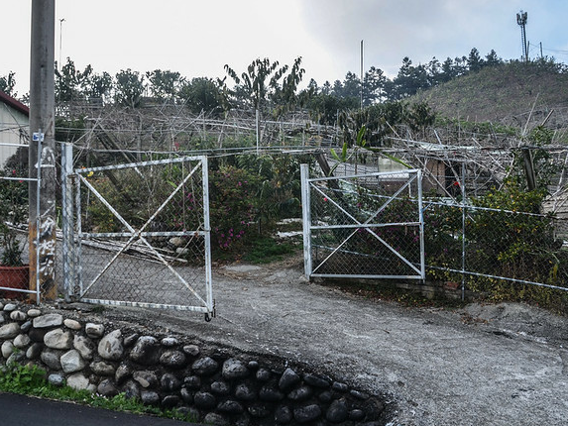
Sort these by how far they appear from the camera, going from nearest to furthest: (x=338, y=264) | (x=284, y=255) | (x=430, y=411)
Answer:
(x=430, y=411) < (x=338, y=264) < (x=284, y=255)

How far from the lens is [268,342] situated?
5.31m

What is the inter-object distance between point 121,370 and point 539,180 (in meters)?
6.66

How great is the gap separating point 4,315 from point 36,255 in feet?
2.32

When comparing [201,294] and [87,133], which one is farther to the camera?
[87,133]

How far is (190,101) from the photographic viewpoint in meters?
29.5

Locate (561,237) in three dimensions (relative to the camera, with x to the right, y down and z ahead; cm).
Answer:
(424, 37, 816)

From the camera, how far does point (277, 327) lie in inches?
236

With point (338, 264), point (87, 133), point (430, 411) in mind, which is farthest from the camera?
point (87, 133)

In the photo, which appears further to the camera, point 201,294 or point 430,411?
point 201,294

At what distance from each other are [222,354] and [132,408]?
36.0 inches

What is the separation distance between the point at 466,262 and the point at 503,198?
39.6 inches

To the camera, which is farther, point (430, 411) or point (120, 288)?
point (120, 288)

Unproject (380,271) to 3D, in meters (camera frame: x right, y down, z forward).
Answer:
(1.47, 0.90, 8.15)

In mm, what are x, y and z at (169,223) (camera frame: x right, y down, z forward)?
(-2295, 205, 10482)

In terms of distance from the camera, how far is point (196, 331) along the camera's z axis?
536cm

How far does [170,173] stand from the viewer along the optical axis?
36.4 feet

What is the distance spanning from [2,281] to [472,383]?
5.16 m

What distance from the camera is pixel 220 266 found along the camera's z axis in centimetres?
1000

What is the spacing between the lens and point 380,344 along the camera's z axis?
18.7 ft

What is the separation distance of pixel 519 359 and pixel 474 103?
38.6 metres

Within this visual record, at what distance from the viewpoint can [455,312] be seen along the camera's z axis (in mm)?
7139

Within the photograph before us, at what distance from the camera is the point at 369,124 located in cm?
1476
